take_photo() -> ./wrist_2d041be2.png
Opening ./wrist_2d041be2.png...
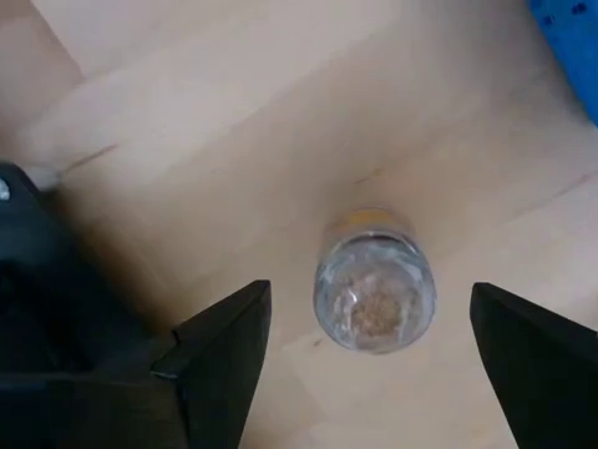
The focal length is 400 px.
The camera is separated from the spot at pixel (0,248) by 16.9 centimetres.
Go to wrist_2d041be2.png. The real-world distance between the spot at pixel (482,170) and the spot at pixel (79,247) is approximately 16.7 centimetres.
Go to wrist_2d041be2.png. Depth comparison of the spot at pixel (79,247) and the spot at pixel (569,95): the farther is the spot at pixel (79,247).
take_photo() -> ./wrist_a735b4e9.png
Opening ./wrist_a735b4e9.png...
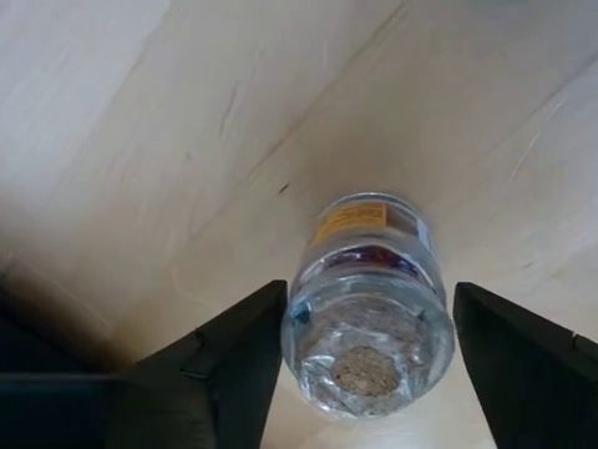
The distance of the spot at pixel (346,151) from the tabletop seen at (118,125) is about 7.3 centimetres.
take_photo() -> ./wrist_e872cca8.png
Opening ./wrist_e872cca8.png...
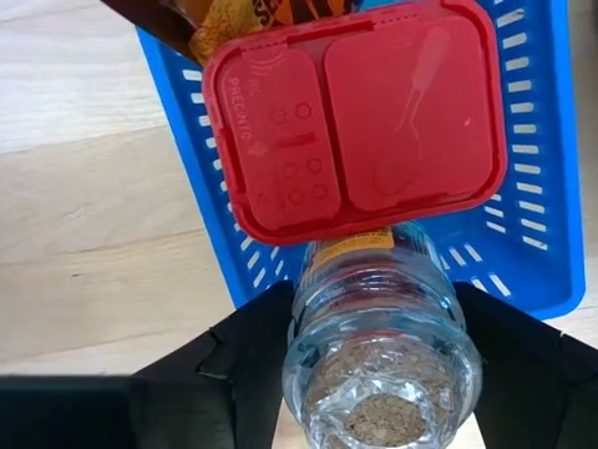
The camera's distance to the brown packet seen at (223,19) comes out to 8.6 centimetres.
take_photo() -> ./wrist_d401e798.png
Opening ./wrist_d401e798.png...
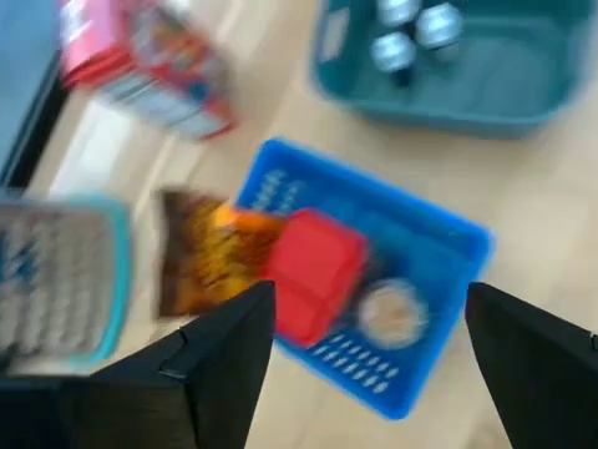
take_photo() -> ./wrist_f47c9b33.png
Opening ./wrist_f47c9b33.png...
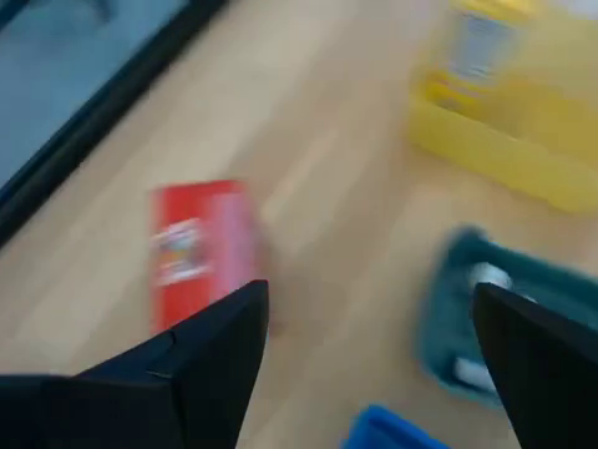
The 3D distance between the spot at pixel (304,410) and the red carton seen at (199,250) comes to 15.6 centimetres.
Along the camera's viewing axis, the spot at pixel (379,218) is 31.6 centimetres out.
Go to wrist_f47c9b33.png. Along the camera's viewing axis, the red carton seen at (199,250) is 18.7 centimetres out.
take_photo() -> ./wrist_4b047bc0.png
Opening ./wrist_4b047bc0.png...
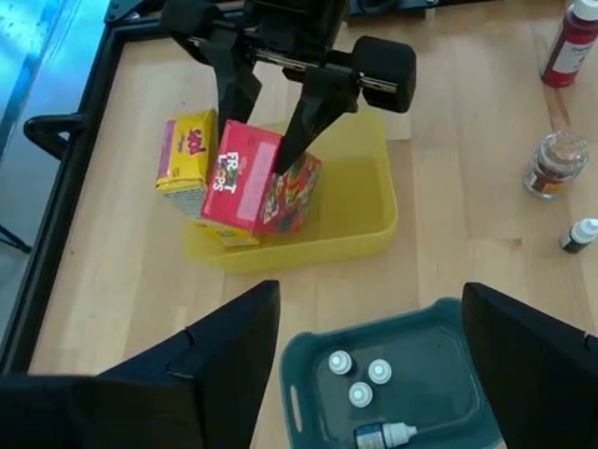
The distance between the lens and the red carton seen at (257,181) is 28.1 centimetres.
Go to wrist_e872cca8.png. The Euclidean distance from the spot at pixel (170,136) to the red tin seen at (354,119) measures 11.2 centimetres.
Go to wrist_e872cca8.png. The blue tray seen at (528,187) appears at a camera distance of 13.5 centimetres.
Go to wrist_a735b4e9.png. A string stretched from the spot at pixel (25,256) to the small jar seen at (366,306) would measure 14.1 centimetres.
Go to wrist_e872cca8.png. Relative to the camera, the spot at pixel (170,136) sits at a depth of 17.4 centimetres.
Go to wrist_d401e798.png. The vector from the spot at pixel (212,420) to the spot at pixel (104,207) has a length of 35.8 centimetres.
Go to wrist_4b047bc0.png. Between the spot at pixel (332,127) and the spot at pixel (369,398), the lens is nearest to the spot at pixel (369,398).
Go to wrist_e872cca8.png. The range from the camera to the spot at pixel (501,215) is 15.6 centimetres.
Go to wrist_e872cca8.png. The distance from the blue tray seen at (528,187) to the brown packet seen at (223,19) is 11.2 centimetres.
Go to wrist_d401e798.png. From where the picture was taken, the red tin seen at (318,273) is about 20.7 centimetres away.
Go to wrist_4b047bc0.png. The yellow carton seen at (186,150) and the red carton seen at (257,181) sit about 7.0 centimetres from each other.
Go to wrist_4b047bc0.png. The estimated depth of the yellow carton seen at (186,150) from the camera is 31.4 centimetres.
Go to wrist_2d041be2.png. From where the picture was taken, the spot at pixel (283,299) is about 18.7 centimetres away.
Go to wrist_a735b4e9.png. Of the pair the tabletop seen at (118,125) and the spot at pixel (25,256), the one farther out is the spot at pixel (25,256).
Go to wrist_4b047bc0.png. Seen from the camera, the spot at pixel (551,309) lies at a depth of 32.3 centimetres.
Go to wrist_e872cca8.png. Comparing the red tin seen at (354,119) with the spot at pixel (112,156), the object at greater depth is the spot at pixel (112,156).
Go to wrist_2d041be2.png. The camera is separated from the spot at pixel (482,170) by 15.9 centimetres.
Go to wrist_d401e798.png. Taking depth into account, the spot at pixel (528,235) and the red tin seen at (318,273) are 14.0 centimetres apart.
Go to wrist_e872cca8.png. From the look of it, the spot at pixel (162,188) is 18.0 centimetres from the camera.
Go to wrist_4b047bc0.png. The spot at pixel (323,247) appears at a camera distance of 33.7 centimetres.
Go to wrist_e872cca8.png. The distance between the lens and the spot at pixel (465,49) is 8.1 centimetres.
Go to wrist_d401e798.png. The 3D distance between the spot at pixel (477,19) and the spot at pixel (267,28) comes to 17.0 centimetres.
